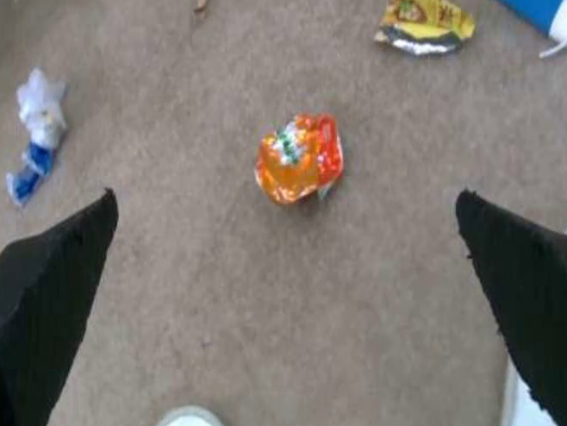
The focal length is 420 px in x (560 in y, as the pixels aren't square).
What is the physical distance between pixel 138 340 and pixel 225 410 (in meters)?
0.128

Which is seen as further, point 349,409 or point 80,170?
point 80,170

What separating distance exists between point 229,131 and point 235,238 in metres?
0.119

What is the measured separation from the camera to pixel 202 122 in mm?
547

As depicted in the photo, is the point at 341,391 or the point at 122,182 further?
the point at 122,182

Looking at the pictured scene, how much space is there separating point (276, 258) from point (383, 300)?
0.368 ft

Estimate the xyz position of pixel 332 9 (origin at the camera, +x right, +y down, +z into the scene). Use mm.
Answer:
(62, -198, 542)

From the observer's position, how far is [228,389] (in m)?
0.395

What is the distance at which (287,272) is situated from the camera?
42.1 cm

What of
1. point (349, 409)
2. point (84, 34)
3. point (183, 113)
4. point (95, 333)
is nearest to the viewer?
point (349, 409)

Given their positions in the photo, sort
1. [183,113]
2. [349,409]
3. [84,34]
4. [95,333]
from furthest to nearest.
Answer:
1. [84,34]
2. [183,113]
3. [95,333]
4. [349,409]

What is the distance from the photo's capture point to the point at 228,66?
0.570m

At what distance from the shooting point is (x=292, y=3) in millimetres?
574

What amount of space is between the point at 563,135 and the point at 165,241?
409mm

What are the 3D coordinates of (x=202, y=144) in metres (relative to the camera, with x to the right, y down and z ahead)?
(-0.104, -0.066, 0.530)

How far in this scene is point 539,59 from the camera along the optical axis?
16.37 inches

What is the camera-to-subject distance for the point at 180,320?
443 mm

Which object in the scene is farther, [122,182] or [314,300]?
[122,182]

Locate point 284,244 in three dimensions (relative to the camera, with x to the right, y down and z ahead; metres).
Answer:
(0.000, 0.024, 0.434)

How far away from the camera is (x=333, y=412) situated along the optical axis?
35.7cm

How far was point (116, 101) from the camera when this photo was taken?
0.632 meters

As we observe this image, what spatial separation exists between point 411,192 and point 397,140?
0.164 feet

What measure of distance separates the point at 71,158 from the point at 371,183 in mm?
461
